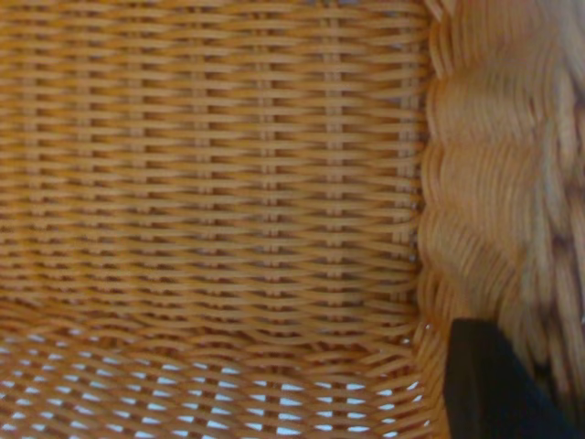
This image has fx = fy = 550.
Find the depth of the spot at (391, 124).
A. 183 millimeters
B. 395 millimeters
A
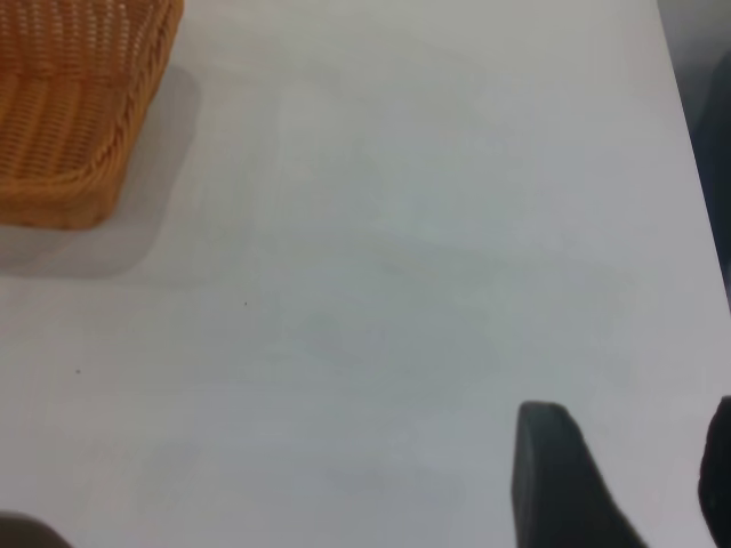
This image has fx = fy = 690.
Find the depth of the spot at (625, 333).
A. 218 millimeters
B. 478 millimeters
B
